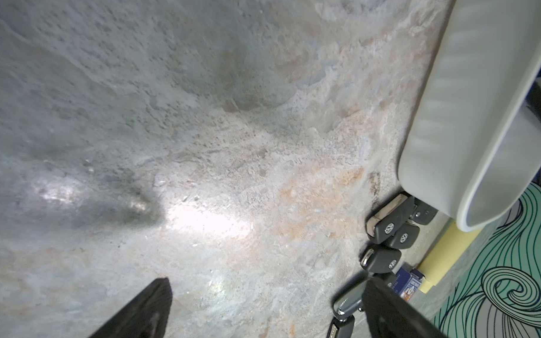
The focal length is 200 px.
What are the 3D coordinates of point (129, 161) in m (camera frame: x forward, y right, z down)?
(0.096, -0.070, -0.004)

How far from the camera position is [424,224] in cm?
26.5

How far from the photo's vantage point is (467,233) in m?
0.324

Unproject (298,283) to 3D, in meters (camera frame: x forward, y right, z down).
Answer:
(0.202, 0.029, 0.110)

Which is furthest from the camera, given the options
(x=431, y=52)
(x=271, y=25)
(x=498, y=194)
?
(x=498, y=194)

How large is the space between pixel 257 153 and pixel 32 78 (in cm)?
10.1

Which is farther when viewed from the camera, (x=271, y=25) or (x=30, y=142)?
(x=271, y=25)

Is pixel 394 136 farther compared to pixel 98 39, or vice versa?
pixel 394 136

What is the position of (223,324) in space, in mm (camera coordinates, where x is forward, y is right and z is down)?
(169, -41, 127)

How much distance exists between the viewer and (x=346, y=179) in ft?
0.589

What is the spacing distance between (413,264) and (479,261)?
1.541 ft

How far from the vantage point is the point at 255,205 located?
14.2 cm

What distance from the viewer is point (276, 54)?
0.113m

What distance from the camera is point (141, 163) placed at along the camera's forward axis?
0.099m

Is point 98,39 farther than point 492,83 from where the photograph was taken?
No

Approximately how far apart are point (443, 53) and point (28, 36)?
10.04 inches

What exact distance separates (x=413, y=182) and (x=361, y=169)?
0.057 m

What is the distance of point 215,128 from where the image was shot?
111 mm

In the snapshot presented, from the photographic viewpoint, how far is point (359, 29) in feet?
0.437

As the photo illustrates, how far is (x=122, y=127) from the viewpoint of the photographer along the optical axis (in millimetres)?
91

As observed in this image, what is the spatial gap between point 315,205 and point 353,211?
5.6cm

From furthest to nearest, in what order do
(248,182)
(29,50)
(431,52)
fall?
(431,52)
(248,182)
(29,50)

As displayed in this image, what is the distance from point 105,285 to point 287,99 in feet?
0.487
